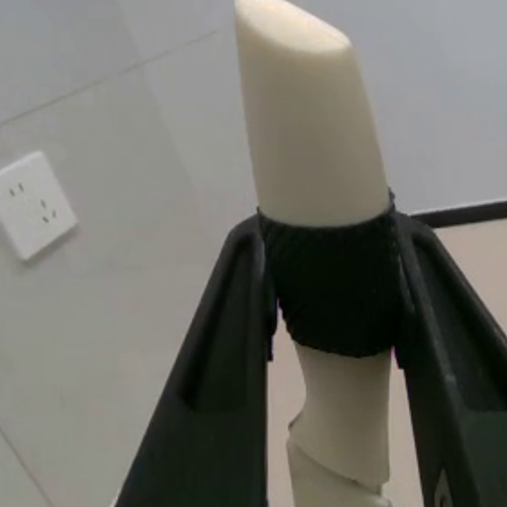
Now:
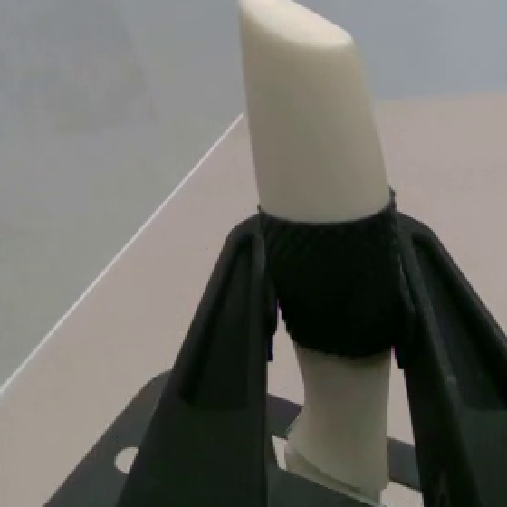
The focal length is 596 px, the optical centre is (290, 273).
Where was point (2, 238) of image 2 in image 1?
[89, 400]
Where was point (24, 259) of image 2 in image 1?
[107, 416]
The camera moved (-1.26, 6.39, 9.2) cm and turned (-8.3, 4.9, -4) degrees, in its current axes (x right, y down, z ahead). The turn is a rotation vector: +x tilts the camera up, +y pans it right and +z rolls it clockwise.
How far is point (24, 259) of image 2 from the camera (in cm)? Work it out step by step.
In image 1: (107, 416)
Lens distortion: small
With the camera's turn undone = (107, 416) rotated by (8.3, -4.9, 4) degrees = (48, 315)
Disparity in y = 315 − 259 = 56 px
Pixels from centre = 315 − 273 = 42 px
Depth = (focal length × move down − pixels from centre × move ahead) / disparity = (596 × 6.39 − 42 × 9.2) / 56 = (3808.44 − 386.4) / 56 = 3422.04 / 56 = 61.1 cm
